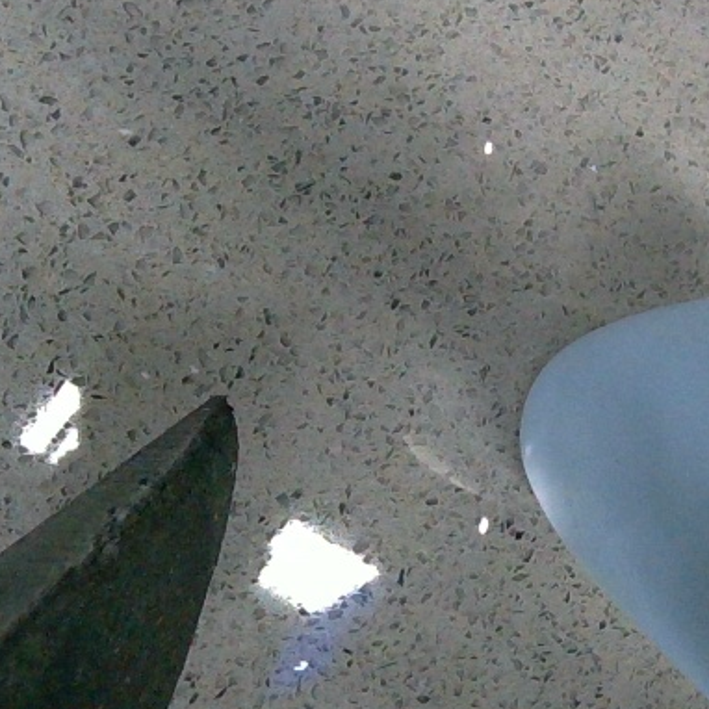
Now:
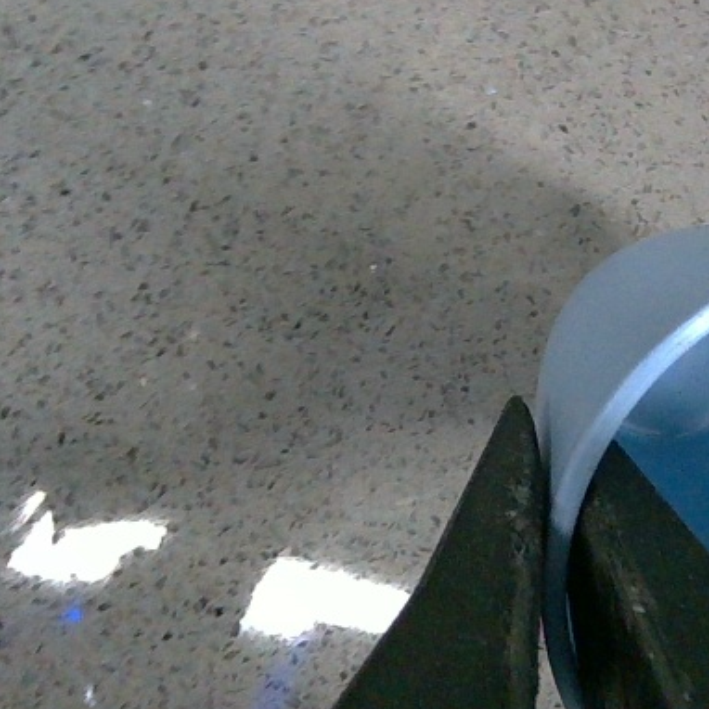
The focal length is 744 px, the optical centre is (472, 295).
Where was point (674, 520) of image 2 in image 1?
on the gripper
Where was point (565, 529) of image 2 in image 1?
on the gripper
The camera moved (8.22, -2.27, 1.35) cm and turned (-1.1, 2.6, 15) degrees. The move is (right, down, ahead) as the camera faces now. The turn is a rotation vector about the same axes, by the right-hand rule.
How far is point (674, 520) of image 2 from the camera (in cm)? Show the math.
Same point in image 1: it moves with the camera, so can't triangulate
Depth ≈ 7.7 cm
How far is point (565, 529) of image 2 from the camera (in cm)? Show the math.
Same point in image 1: it moves with the camera, so can't triangulate
Depth ≈ 7.8 cm
